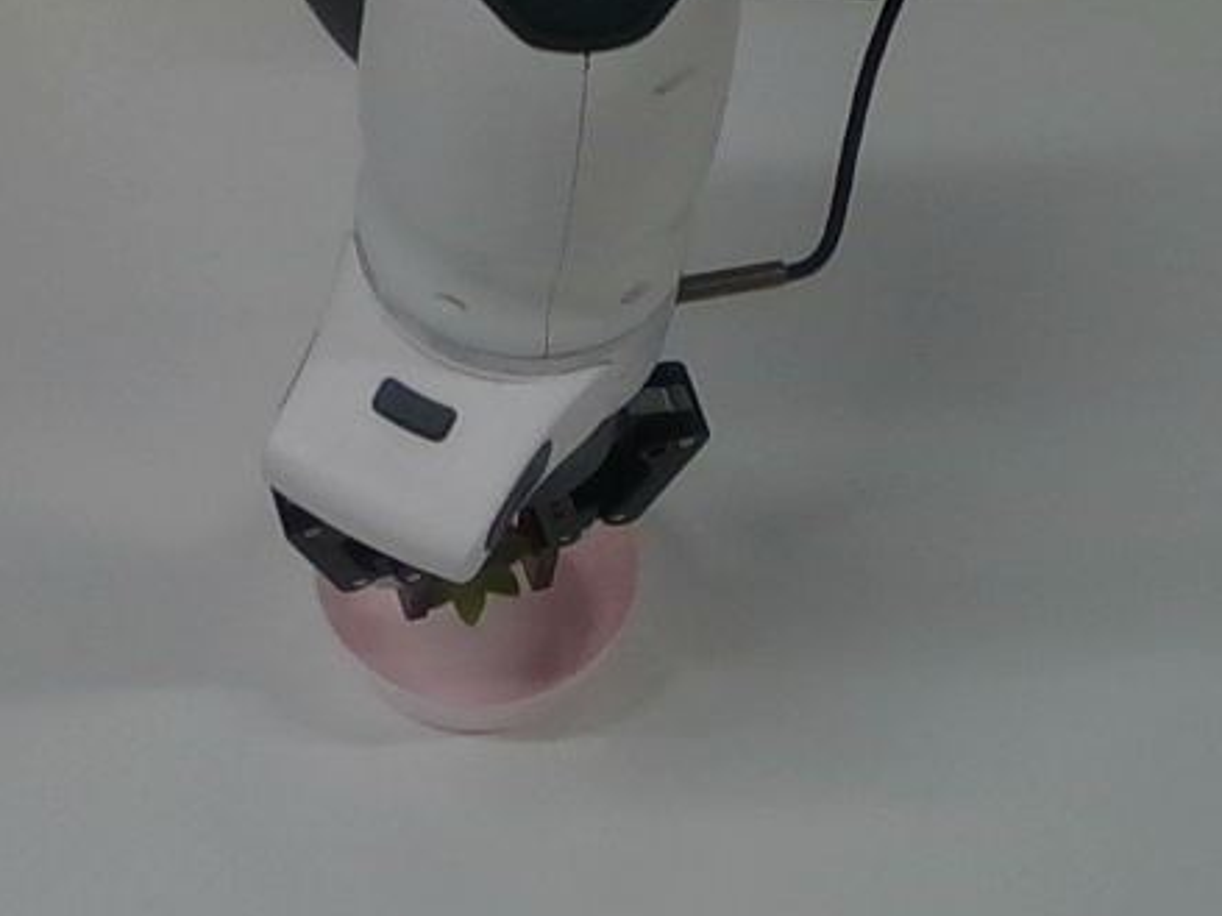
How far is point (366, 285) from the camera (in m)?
0.633
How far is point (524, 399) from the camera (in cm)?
62.6
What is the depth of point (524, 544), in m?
0.843
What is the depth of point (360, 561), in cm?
77.5
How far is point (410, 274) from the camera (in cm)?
60.6
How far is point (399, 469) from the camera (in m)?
0.627
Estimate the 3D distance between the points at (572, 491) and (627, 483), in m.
0.079
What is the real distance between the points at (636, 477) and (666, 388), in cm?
3.1
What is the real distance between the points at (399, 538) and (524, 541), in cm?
21.8
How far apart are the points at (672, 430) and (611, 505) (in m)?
0.043
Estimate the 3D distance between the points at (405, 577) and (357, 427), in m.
0.171
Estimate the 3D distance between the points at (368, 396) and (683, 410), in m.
0.162
